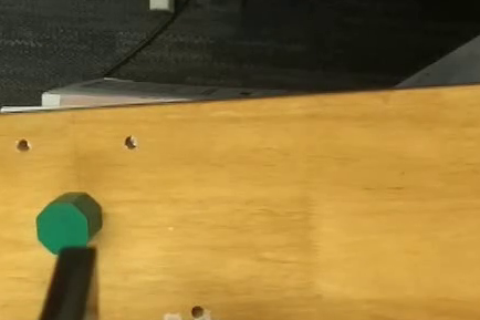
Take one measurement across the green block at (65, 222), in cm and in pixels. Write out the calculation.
Real size ~ 4.6 cm
Endpoints: (37, 230), (101, 213)
Apparent size = sqrt((101 - 37)**2 + (230 - 213)**2) = 66 px
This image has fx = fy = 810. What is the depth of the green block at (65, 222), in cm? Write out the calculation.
Depth = focal length * real size / apparent size = 810 * 4.6 / 66 = 56.5 cm
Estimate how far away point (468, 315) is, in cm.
55.4
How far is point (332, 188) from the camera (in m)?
0.556
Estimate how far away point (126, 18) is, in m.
1.321
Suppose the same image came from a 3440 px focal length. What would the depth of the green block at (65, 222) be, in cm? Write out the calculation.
Depth = focal length * real size / apparent size = 3440 * 4.6 / 66 = 239.8 cm
